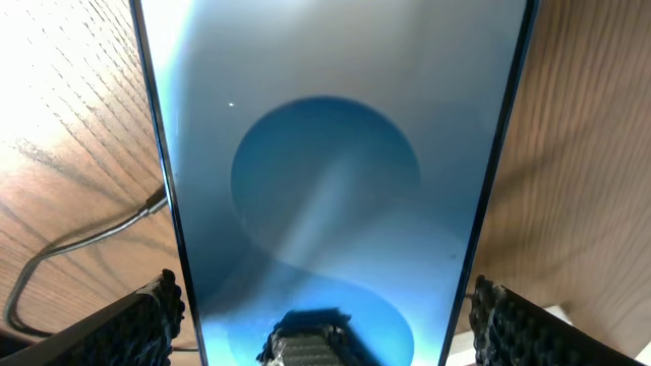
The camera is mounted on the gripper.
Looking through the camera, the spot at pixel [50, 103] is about 16.1 cm away.
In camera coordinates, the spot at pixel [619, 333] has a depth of 55.6 cm.
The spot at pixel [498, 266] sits 33.6 cm from the camera.
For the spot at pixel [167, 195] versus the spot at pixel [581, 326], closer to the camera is the spot at pixel [167, 195].
